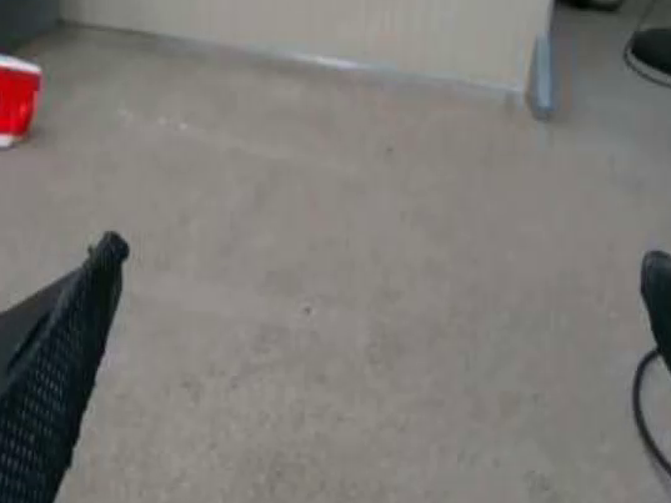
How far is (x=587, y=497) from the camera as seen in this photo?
21.18 inches

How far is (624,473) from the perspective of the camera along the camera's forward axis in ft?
1.846

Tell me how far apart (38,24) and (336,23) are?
704 millimetres

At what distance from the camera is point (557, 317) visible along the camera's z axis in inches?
29.31

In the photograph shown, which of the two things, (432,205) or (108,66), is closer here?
(432,205)

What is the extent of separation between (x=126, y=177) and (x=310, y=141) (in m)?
0.326

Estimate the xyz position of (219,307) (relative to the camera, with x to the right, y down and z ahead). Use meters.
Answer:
(-0.137, 0.051, 0.716)

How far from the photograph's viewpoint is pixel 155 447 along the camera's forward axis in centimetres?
54.5

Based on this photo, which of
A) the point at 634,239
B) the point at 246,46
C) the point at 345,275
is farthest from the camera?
the point at 246,46

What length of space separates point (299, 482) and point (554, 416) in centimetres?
26.8

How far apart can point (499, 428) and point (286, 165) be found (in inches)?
21.89

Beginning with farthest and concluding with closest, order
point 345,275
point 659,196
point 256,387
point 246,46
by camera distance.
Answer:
point 246,46 > point 659,196 > point 345,275 > point 256,387

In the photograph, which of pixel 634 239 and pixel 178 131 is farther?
pixel 178 131

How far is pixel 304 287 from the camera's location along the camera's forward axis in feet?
2.498

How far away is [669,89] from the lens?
1545 mm

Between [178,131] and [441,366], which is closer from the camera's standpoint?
[441,366]

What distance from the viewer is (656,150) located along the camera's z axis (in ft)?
3.984

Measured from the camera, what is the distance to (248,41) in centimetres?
149.1

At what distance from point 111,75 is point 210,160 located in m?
0.418

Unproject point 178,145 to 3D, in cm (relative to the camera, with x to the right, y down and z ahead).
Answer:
(-27.4, -13.6, 106.7)

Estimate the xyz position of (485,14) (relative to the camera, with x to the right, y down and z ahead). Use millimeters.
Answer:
(330, -392, 1363)

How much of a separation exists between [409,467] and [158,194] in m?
0.546

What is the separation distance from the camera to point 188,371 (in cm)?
62.6
